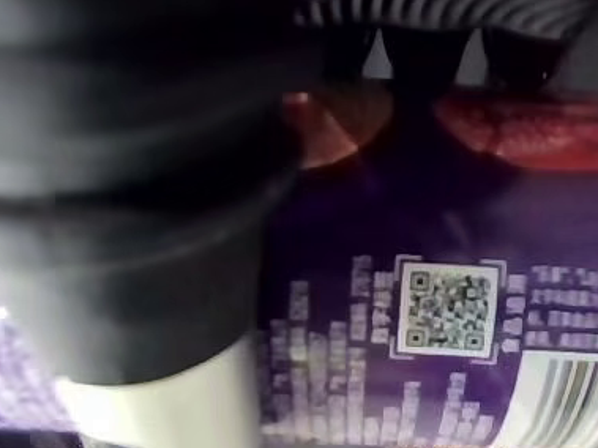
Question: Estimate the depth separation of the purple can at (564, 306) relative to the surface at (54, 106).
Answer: ~2.5 centimetres

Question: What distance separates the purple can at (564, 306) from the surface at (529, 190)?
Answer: ~1.9 centimetres

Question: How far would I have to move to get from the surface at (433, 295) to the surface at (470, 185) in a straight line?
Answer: ~1.9 centimetres

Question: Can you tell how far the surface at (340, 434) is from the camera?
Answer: ~8.2 centimetres

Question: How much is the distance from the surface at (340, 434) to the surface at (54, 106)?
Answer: ~6.7 centimetres

